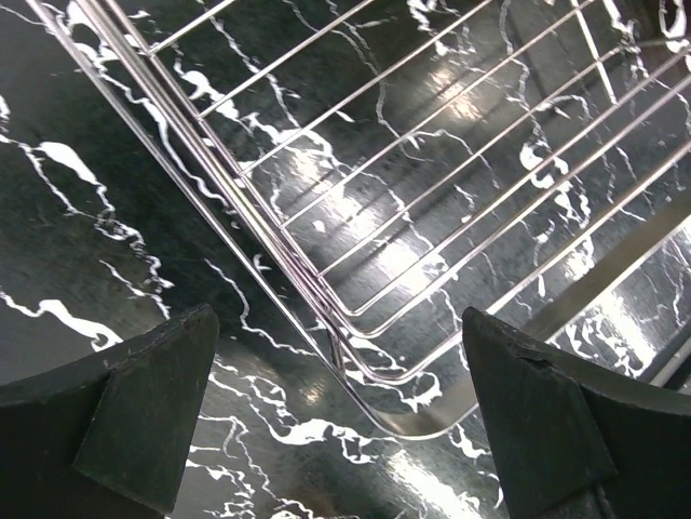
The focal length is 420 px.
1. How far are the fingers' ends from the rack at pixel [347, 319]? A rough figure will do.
4 inches
